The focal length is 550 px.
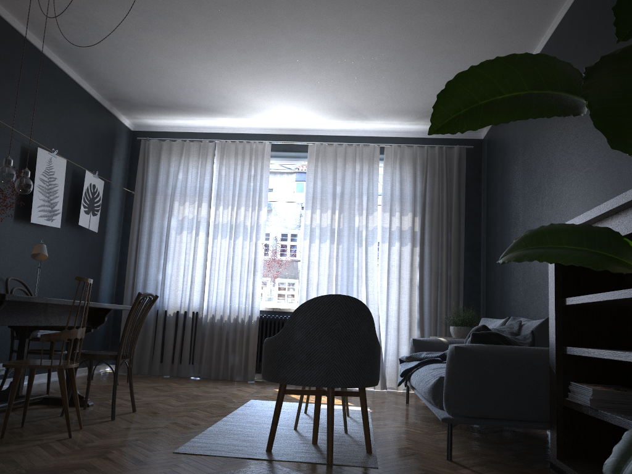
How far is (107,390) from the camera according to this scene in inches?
187

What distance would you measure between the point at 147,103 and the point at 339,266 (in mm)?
2815

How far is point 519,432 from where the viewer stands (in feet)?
12.3

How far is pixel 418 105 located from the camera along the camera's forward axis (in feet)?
18.9

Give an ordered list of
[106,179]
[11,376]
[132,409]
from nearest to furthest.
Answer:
[132,409]
[11,376]
[106,179]

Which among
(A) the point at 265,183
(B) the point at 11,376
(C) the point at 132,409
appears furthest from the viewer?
(A) the point at 265,183

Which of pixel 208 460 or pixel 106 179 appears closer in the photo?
pixel 208 460

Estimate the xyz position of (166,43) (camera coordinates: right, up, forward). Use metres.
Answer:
(-1.29, 1.75, 4.73)

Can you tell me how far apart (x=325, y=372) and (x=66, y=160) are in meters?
3.96

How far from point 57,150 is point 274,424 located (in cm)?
377

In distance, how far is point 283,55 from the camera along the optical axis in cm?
483

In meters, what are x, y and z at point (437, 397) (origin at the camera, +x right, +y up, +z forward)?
(0.69, -0.86, 3.11)

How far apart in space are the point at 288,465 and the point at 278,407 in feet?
1.08

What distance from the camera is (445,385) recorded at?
2.91 meters

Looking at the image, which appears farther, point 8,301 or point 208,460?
point 8,301

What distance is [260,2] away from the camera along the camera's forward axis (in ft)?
13.3

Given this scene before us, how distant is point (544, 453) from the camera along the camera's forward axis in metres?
3.11

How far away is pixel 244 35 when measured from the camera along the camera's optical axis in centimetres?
454

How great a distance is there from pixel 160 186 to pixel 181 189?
289 millimetres

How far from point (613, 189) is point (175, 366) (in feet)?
15.8

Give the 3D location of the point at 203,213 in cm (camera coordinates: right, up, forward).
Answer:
(-132, 38, 646)

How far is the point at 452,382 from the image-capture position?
9.38ft

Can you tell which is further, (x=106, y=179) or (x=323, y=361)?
(x=106, y=179)
